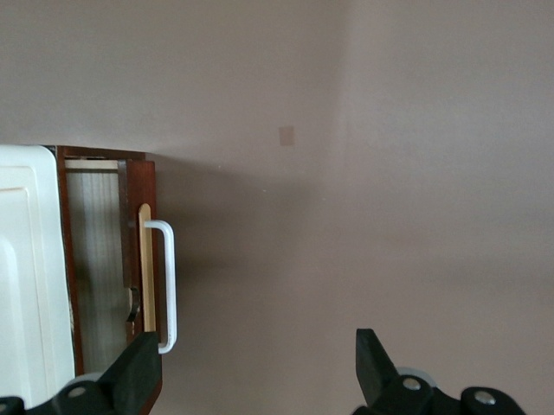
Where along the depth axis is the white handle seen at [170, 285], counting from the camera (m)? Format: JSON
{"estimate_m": 0.416}
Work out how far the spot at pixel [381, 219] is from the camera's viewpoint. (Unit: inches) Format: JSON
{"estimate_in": 21.8}
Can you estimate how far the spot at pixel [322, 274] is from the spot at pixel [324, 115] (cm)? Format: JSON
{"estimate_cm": 26.3}
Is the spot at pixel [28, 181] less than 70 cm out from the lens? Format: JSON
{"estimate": true}
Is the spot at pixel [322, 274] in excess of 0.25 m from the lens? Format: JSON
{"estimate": true}
